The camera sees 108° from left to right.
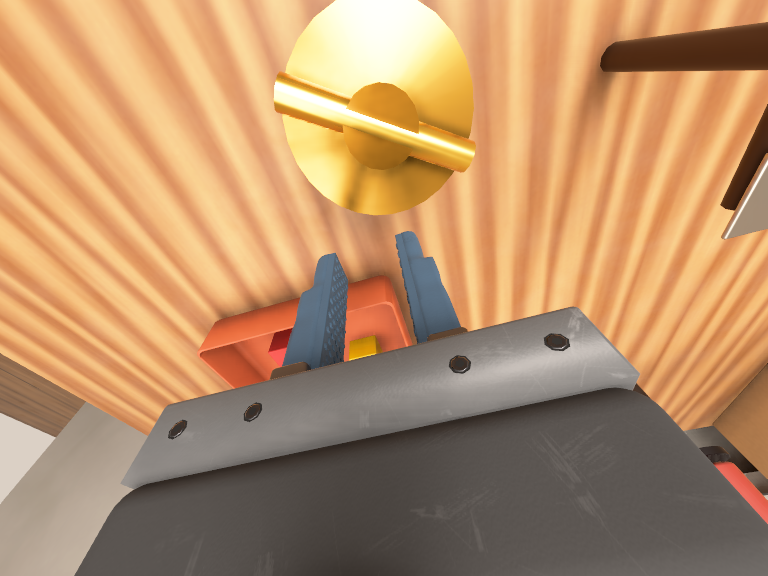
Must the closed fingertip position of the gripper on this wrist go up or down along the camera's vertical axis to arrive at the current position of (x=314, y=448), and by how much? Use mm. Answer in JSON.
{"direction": "down", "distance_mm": 50}

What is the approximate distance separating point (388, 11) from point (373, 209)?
8.6 centimetres

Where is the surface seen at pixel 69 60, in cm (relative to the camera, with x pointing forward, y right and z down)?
(18.9, -21.3, -15.4)

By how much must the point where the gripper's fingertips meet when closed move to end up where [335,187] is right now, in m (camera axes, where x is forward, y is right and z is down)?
(0.005, -0.020, -0.041)

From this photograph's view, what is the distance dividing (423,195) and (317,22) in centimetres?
9.0

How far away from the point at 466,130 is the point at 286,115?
0.295ft

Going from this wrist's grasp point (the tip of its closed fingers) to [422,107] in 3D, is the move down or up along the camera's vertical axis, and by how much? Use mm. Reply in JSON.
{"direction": "up", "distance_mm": 72}

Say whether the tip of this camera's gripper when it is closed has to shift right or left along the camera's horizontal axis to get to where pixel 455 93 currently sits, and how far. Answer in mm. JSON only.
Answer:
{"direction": "right", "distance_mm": 42}

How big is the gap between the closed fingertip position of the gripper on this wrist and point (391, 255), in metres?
0.147

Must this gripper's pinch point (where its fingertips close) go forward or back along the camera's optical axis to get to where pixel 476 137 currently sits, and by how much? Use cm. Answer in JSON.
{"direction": "forward", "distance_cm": 8.1}

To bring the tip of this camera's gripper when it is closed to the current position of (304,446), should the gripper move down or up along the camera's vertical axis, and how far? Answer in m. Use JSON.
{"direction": "down", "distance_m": 0.049}

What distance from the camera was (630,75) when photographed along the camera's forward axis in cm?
21.5

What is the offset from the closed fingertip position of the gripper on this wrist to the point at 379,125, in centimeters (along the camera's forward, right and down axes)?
(-2.4, 0.5, -5.9)

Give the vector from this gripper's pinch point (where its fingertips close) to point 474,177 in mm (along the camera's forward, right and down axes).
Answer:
(101, 90, -84)

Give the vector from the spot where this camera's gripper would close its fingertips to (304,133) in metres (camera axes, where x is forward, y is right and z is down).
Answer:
(-0.012, -0.033, -0.062)

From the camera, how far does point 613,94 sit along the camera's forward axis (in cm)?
22.2

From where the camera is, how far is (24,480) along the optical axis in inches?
46.33

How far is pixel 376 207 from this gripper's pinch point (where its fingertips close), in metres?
0.035

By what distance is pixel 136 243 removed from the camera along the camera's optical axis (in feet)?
0.891

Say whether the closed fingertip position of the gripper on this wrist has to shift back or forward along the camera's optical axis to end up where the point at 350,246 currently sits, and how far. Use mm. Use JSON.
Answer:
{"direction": "forward", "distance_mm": 135}
